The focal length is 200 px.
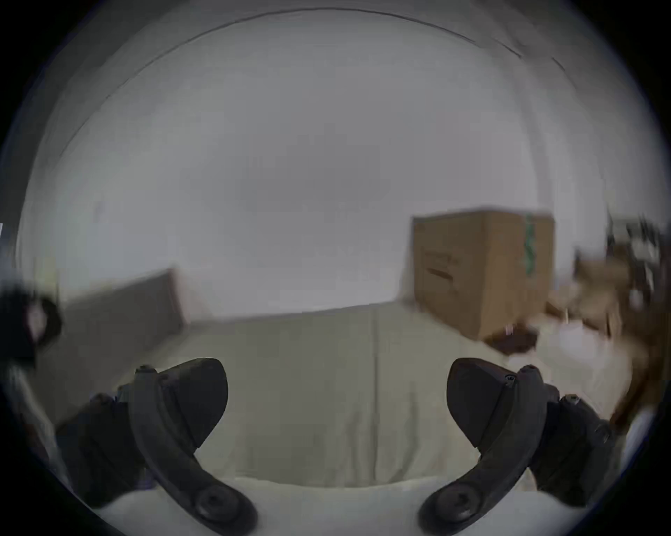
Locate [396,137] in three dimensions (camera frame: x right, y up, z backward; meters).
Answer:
(0.171, 0.366, -0.461)

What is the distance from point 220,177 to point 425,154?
1.981ft

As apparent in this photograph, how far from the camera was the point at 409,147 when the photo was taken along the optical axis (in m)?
0.466

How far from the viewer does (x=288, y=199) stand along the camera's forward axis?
510mm

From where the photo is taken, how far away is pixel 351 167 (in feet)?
1.597

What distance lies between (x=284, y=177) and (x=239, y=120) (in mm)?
260

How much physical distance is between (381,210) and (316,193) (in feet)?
0.589

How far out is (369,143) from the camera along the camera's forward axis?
469 mm

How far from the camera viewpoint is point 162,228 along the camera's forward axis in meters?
0.518

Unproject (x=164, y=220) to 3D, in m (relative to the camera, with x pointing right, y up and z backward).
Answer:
(-0.600, 0.168, -0.513)

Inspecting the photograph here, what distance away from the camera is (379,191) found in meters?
0.500

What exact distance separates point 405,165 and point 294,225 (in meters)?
0.349

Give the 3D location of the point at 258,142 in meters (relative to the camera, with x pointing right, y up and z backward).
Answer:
(-0.220, 0.362, -0.469)

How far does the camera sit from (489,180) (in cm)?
47.1

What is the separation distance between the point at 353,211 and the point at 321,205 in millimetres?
86

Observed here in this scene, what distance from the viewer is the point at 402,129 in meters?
0.454

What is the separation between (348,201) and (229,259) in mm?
388

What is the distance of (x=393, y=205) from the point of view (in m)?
0.509
